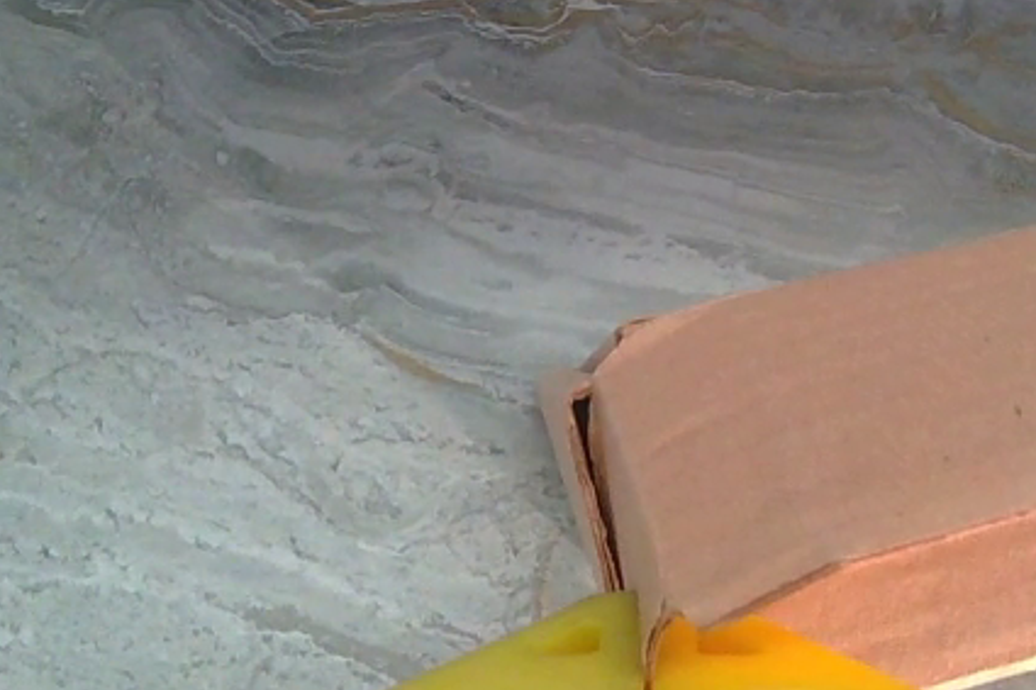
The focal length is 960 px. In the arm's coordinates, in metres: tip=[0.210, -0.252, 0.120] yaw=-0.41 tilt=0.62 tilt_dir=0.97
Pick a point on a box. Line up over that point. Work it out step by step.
Box: pixel (1007, 388)
Going straight down, the gripper lands at: (573, 545)
Gap right in the picture ≈ 0.034 m
Gap up in the picture ≈ 0.025 m
Picture right, in the arm's axes = (cos(yaw), sin(yaw)) = (cos(-0.41), sin(-0.41)) = (0.917, -0.399)
Picture up, in the arm's axes = (-sin(yaw), cos(yaw)) = (0.399, 0.917)
Move = gap right × picture right + gap up × picture up = 0.034 × (0.917, -0.399) + 0.025 × (0.399, 0.917) = (0.041, 0.009) m
Target = tip + move = (0.210, -0.252) + (0.041, 0.009) = (0.251, -0.243) m
Length of the move = √(0.041² + 0.009²) = 0.042 m
Lined up already (within 0.02 m)? 0.042 ≥ 0.02, so no
